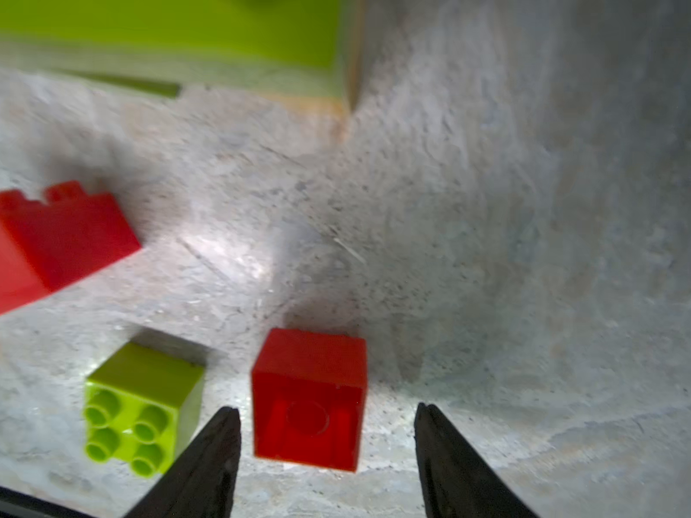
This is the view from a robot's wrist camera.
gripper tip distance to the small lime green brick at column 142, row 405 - 6 centimetres
